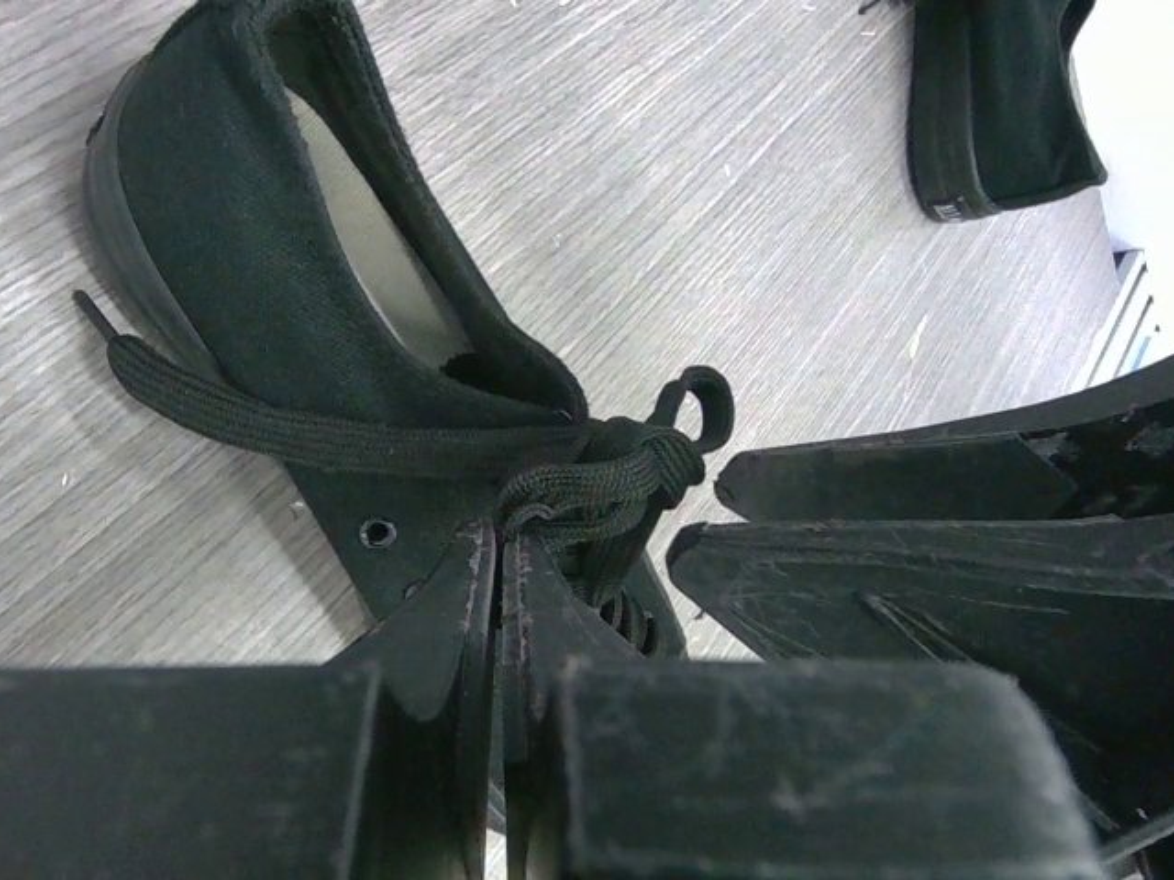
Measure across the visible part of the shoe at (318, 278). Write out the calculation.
Actual size ≈ 20.4 cm
Edges: (121, 81), (683, 642)
Size in the image = sqrt((683 - 121)^2 + (642 - 81)^2) = 794 px
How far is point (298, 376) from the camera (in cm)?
15.5
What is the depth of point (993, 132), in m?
0.363
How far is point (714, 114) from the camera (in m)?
0.299
